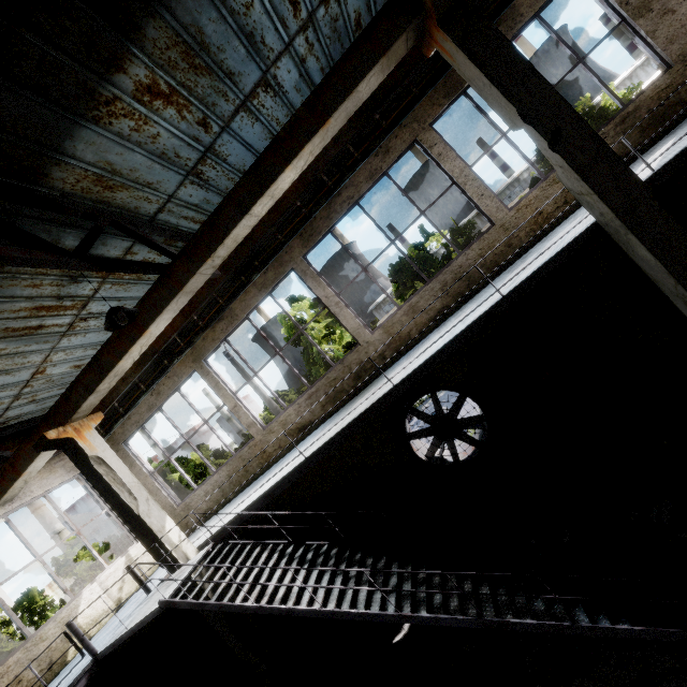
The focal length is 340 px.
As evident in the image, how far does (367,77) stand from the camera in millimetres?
4953

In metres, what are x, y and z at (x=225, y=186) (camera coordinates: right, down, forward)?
(-2.57, -3.44, 7.52)

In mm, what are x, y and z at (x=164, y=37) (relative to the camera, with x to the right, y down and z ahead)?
(-2284, -3917, 4391)

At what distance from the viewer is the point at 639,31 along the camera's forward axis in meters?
6.62

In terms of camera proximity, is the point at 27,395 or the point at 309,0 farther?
the point at 27,395

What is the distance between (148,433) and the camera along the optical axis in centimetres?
1055

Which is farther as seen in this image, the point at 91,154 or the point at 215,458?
the point at 215,458

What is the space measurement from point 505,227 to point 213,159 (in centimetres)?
622

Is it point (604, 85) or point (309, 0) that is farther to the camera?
point (604, 85)

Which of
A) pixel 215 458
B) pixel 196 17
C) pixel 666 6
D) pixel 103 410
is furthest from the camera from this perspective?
pixel 215 458

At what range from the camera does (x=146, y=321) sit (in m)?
6.28

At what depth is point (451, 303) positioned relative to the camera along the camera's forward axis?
803 centimetres

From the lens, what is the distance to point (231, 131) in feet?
21.0

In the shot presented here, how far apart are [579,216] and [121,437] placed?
1320 centimetres

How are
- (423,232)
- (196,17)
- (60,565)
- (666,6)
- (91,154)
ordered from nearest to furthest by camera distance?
(196,17)
(91,154)
(666,6)
(423,232)
(60,565)

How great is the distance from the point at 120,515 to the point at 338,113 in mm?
8586

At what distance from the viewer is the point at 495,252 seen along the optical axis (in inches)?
302

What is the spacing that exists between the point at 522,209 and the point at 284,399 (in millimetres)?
67511

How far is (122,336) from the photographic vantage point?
6.44 meters

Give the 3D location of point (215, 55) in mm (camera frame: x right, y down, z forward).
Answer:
(-1880, -4225, 5035)

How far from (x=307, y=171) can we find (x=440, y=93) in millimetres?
3330

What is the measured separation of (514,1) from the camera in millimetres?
6914

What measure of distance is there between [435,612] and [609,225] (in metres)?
5.76
